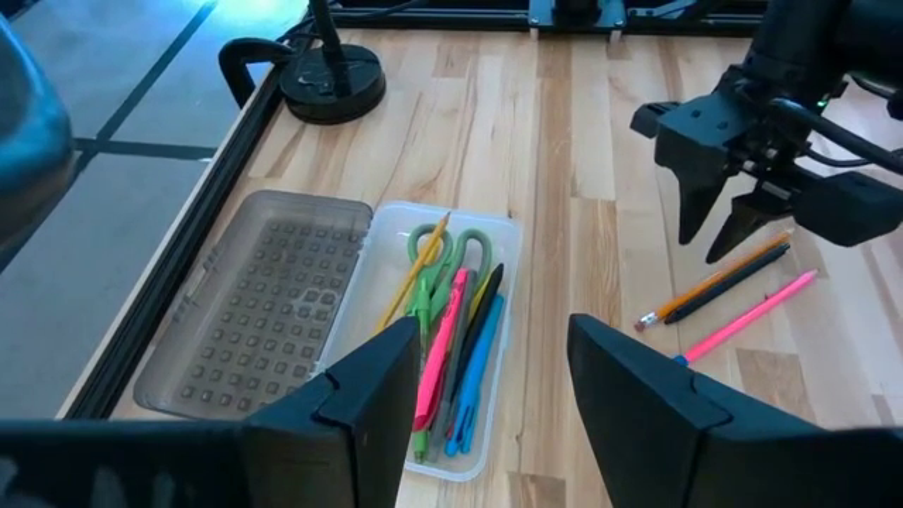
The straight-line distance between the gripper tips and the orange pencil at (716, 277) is 14.3in.
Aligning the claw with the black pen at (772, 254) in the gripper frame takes 10.8in right and 3.1in down.
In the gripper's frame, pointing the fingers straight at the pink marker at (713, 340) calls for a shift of 7.7in right and 5.1in down.
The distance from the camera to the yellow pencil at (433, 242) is 15.9in.
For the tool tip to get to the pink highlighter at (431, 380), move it 1.1in left, 5.4in down and 7.1in forward.
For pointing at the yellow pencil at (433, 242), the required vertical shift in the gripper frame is down.
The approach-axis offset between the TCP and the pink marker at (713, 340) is 8.8in.
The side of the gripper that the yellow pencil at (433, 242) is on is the left.
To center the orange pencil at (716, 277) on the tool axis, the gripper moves 8.6in right and 3.8in down.
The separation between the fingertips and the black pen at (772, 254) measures 15.9in.
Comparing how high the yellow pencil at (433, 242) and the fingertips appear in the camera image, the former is higher.
